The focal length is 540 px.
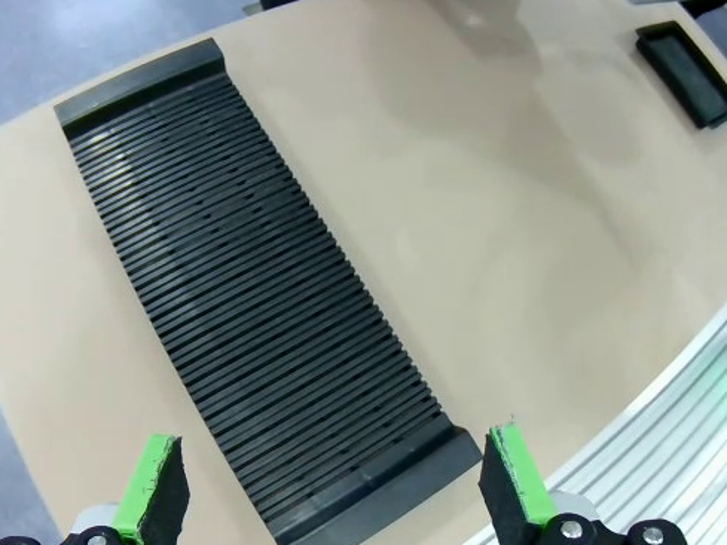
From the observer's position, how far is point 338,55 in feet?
1.932

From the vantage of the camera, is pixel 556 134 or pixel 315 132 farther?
pixel 556 134

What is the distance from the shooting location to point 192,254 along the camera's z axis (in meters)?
0.454

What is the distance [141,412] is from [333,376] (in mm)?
167

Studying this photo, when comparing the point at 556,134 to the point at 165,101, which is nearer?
the point at 165,101

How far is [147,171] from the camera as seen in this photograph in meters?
0.471

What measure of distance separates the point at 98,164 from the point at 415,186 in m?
0.316

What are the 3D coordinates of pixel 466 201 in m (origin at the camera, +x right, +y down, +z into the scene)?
(0.107, -0.075, 0.555)

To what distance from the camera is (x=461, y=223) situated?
54.5cm

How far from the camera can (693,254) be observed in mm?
605

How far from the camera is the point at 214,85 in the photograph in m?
0.516

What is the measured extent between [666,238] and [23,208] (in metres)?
0.729

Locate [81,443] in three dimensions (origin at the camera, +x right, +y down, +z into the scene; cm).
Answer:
(-24.0, 14.5, 40.0)

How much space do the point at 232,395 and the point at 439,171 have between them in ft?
1.021

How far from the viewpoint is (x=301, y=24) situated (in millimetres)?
597

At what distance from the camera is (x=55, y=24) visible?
4.913 ft

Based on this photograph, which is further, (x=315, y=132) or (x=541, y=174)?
(x=541, y=174)

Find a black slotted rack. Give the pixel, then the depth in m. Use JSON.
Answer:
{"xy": [256, 331], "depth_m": 0.442}
